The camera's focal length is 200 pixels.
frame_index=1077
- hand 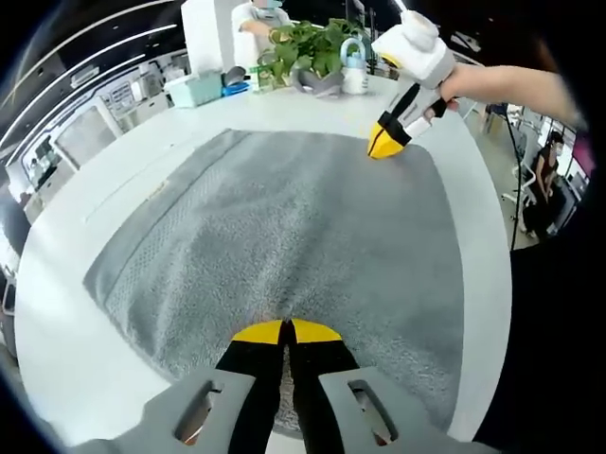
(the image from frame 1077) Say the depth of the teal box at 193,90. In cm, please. 51.5 cm
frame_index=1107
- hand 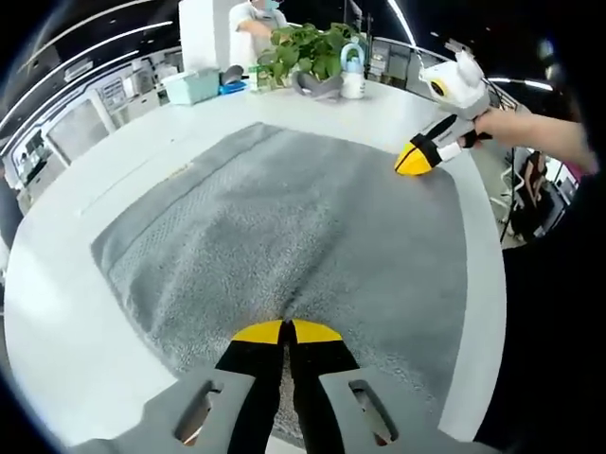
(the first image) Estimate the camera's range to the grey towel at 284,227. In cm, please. 16.9 cm
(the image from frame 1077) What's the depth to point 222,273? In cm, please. 14.2 cm
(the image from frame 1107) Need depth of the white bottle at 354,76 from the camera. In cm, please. 48.9 cm
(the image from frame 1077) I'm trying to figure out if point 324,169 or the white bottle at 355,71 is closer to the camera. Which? point 324,169
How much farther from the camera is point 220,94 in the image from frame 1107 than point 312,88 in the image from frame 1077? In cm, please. 11.8 cm
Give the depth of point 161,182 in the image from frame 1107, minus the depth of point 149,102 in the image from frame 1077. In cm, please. -134.3 cm
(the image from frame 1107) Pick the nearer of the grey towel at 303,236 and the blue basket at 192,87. the grey towel
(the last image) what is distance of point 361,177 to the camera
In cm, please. 22.7 cm
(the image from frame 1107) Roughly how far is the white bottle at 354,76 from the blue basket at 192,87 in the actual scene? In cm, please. 55.1 cm
